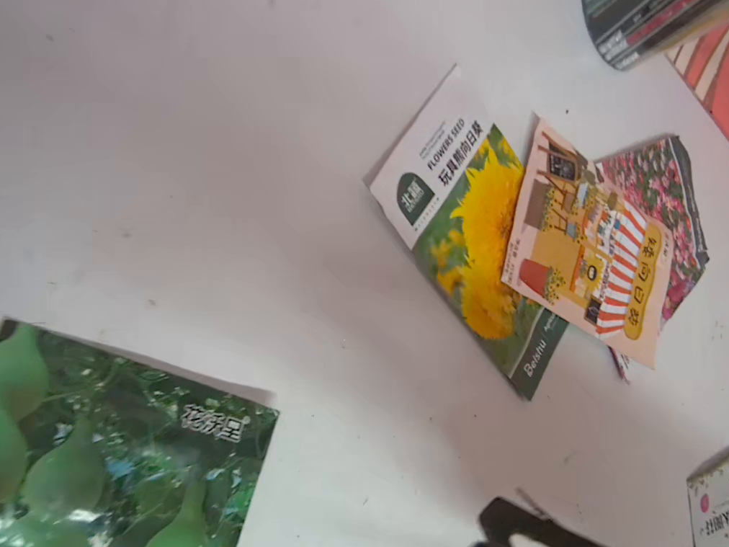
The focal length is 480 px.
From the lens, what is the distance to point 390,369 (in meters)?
0.26

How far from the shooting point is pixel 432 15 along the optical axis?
0.31m

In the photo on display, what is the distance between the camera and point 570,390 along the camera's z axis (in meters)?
0.35

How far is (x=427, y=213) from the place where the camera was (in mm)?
289

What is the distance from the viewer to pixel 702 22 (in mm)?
373

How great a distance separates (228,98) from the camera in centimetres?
22.7

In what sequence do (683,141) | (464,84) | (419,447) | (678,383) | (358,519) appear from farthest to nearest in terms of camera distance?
(683,141) → (678,383) → (464,84) → (419,447) → (358,519)

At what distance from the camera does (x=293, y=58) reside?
249 mm

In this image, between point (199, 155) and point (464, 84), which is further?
point (464, 84)

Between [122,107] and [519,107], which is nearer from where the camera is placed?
[122,107]

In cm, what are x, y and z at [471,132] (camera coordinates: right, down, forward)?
(6.5, -8.0, 31.7)

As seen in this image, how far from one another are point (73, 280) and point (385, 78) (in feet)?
0.63

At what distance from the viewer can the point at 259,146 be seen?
233mm

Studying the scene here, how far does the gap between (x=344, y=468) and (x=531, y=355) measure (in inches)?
6.17

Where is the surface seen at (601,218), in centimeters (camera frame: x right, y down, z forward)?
(17.4, -3.6, 38.2)

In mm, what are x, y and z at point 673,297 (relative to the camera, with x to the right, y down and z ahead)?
(266, 22, 444)

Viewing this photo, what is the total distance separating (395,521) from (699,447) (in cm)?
34.6

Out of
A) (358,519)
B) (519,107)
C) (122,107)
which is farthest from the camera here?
(519,107)

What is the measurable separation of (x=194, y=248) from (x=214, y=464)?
0.09m

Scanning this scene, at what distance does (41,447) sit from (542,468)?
0.29m

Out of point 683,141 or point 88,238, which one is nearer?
point 88,238

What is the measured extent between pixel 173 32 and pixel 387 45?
0.397 feet

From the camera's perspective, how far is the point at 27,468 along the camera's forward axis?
0.16 metres
